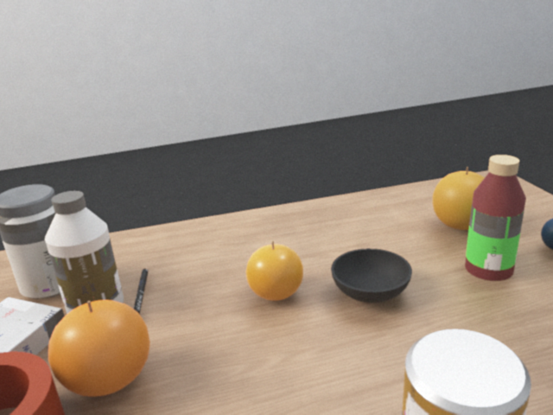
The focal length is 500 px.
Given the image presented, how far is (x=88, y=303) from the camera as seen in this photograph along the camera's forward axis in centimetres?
43.3

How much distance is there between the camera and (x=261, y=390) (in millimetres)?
444

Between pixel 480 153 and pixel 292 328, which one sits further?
pixel 480 153

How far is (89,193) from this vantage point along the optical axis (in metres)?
2.493

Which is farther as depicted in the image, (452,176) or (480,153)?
(480,153)

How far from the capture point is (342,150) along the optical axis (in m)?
2.844

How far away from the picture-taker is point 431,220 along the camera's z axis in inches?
28.04

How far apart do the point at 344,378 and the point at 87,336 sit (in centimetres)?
22.2

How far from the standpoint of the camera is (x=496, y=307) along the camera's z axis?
524 mm

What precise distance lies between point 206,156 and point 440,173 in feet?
4.241

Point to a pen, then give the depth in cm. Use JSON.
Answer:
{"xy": [141, 290], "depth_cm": 58.5}

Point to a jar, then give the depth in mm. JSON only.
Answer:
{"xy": [27, 238], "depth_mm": 557}

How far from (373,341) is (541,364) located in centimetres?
15.2

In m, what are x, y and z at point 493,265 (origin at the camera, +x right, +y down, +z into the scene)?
(0.247, 0.066, 0.559)

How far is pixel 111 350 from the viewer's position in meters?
0.419

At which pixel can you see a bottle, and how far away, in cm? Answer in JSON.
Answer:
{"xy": [496, 221], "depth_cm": 53.6}

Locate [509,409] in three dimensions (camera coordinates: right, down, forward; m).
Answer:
(0.130, 0.113, 0.275)

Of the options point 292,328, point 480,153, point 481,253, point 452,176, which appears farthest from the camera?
point 480,153

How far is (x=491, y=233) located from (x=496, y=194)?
1.81 inches

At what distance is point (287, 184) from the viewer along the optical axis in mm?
2446
